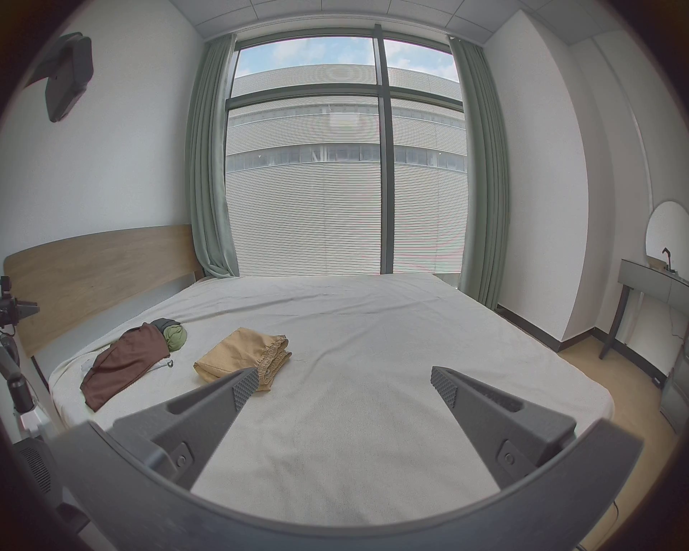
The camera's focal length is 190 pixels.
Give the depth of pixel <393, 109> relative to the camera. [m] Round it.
About 1.2 m.
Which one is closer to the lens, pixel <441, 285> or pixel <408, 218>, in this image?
Pixel <441, 285> is in front.
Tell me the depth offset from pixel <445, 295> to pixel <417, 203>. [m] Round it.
by 0.4 m
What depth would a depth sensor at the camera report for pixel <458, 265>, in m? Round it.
About 1.5 m from the camera.
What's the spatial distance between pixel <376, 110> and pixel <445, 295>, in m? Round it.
About 1.6 m apart.
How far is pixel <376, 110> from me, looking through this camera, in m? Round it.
Roughly 1.3 m from the viewpoint.
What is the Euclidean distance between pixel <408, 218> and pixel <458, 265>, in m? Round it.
0.6 m or so.
